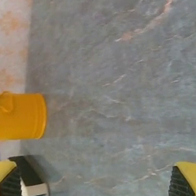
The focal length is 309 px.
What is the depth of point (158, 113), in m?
0.330
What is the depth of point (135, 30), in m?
0.375
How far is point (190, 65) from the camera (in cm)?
29.7
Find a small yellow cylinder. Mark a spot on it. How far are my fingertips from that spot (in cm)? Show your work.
Where the fingertips would meet: at (95, 176), depth ≈ 9.3 cm
Small yellow cylinder: at (14, 115), depth ≈ 56.2 cm
Forward = object depth − fingertip depth = 56.2 − 9.3 = 46.9 cm
Right of the fingertips ≈ -14.6 cm
Down from the fingertips ≈ 6.5 cm
Distance = √(forward² + right² + down²) = √(46.9² + (-14.6)² + 6.5²) = 49.5 cm
